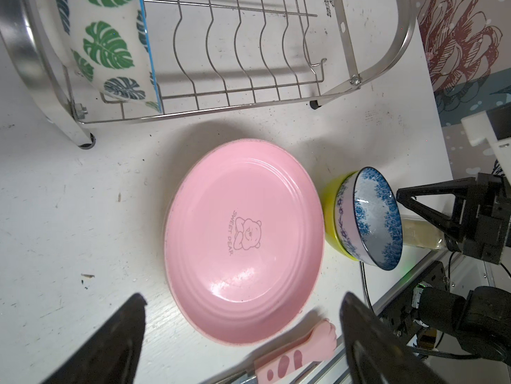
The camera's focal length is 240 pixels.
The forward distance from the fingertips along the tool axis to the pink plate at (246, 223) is 15.8 centimetres.
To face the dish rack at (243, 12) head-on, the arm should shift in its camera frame up.
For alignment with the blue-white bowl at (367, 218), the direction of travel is right.
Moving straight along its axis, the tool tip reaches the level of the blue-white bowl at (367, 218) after 21.4 centimetres.
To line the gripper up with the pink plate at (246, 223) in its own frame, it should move 0.8 centimetres to the right and 9.0 centimetres down.
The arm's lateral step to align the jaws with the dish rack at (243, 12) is 0.8 centimetres to the right.
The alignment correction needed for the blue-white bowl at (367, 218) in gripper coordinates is 18.7 centimetres to the right and 12.8 centimetres down.
